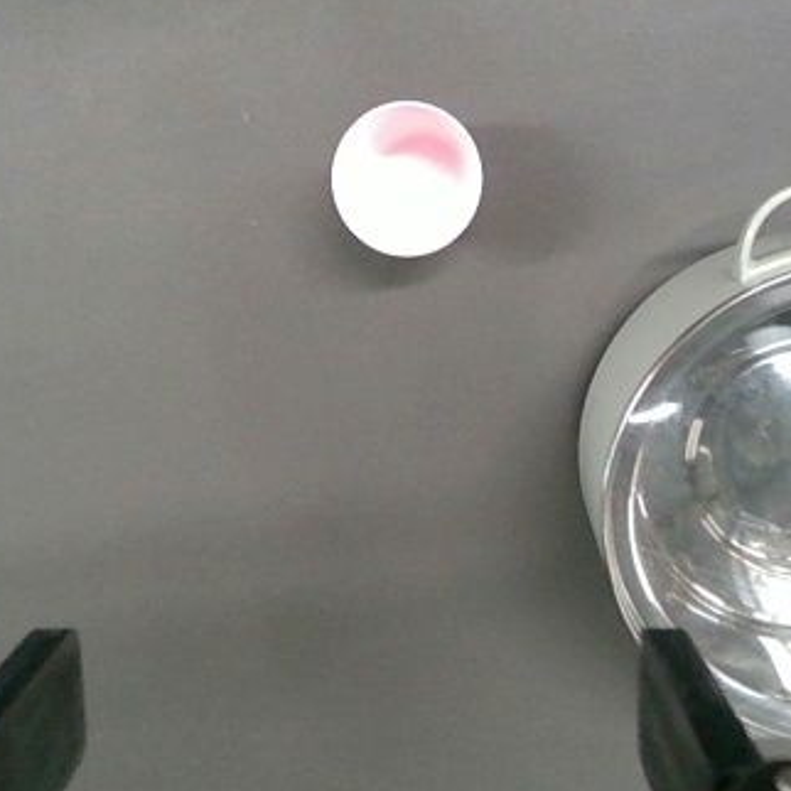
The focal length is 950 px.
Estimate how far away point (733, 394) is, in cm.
52.6
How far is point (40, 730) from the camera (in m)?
0.136
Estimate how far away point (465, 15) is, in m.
0.543
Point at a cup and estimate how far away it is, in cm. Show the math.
Pixel: (404, 175)
Edges: (351, 124), (461, 234)
Apparent size = √((461 - 351)² + (234 - 124)²) = 156 px
True size ≈ 8.0 cm
Depth = focal length · true size / apparent size = 950 · 8.0 / 156 = 48.7 cm
